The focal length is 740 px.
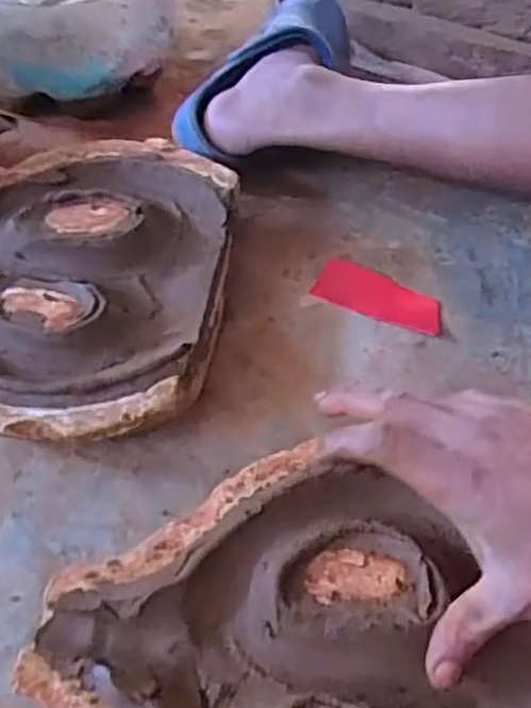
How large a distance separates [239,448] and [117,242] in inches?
6.93

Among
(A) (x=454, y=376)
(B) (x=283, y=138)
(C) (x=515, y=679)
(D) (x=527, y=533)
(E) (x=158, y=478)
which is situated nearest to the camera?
(D) (x=527, y=533)

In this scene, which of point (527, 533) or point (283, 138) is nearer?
point (527, 533)

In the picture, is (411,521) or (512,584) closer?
(512,584)

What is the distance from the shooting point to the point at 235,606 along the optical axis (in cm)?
40.3

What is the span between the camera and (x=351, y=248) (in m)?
0.64

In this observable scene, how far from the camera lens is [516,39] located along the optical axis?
2.479 feet

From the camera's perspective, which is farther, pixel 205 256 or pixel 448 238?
pixel 448 238

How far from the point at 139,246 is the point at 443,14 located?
0.47m

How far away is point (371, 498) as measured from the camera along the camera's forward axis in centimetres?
43.2

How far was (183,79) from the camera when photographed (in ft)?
2.64

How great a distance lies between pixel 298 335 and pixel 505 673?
0.28m

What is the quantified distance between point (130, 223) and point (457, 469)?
318 millimetres

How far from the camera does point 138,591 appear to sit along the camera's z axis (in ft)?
1.28

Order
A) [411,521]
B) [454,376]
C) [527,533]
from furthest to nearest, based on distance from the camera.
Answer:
[454,376] → [411,521] → [527,533]

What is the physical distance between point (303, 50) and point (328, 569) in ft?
1.52

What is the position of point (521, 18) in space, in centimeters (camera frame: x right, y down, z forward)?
(26.9, -35.3, 74.0)

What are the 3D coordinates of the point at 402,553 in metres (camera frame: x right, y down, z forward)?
(0.074, 0.106, 0.397)

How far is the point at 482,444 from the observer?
364mm

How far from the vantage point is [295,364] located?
557 mm

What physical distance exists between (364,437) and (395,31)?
0.60m

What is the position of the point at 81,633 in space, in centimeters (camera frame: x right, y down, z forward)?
(-9.2, 14.0, 39.2)

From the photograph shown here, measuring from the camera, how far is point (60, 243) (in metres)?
0.54
